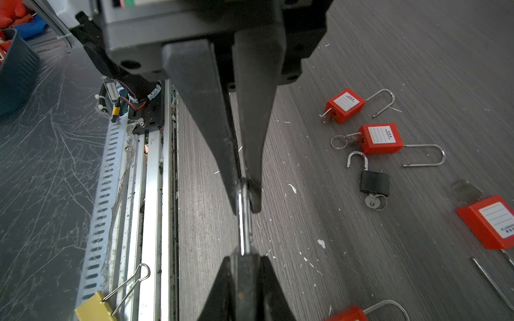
[request] which direction should the gripper slide sideways so it gets farther from the shackle at (359, 153)?
[reply] Left
[request] Pretend the robot grabs the shackle at (359, 153) and brings it to the yellow binder clip at (95, 310). Does the gripper carry it left or right in the frame?
[reply] Left
[request] Down or up in the picture: which way must the shackle at (359, 153) go to end up at the yellow binder clip at (95, 310)?
[reply] Down
